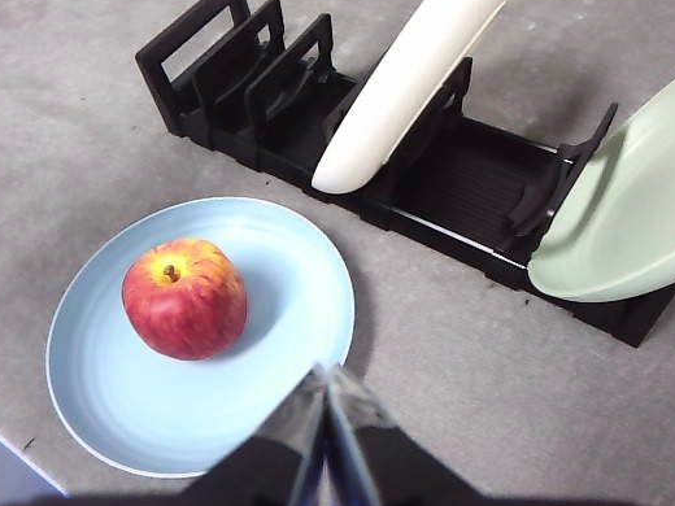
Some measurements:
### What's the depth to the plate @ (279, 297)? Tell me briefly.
I'd say 40cm.

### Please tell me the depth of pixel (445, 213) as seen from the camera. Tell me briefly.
43cm.

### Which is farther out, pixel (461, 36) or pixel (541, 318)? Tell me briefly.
The farther one is pixel (541, 318).

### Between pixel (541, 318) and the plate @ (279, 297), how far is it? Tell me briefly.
That's roughly 17cm.

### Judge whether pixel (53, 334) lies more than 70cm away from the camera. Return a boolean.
false

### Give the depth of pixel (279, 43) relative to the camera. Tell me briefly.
Approximately 50cm.

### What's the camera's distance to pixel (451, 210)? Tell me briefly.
Depth: 43cm.

